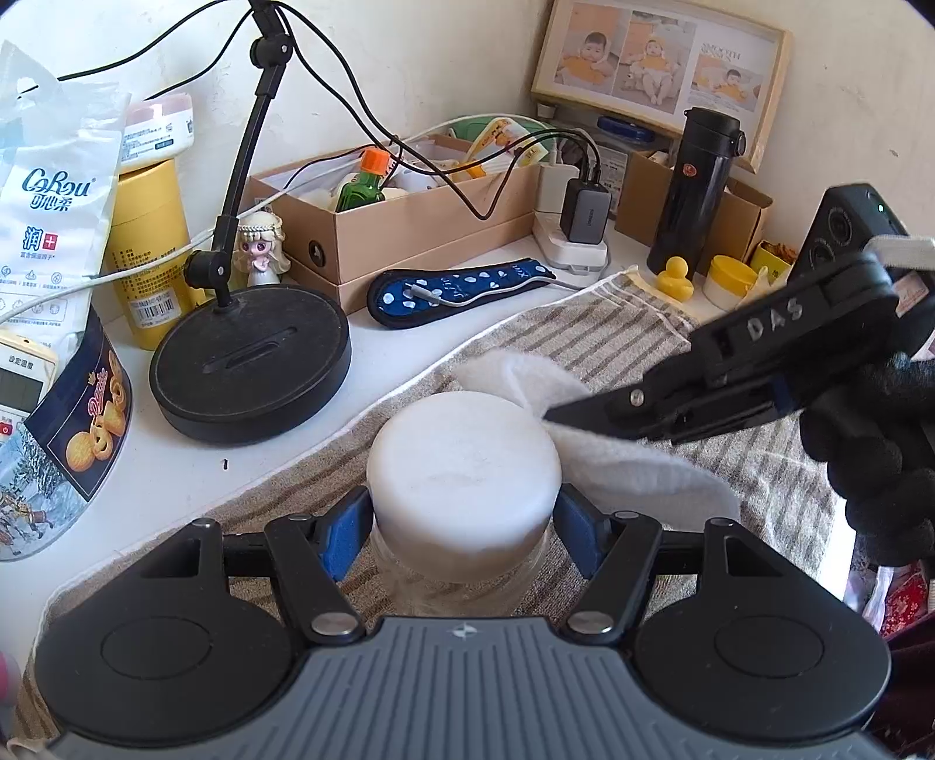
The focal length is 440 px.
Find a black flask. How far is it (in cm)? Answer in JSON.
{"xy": [712, 141], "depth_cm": 34.5}
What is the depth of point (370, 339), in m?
0.35
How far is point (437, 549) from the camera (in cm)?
11.1
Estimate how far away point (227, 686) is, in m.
0.04
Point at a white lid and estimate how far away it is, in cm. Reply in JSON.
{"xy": [462, 470], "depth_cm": 12.0}
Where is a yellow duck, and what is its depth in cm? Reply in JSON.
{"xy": [673, 280], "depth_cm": 43.1}
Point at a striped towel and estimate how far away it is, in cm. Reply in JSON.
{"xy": [612, 331], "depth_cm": 37.6}
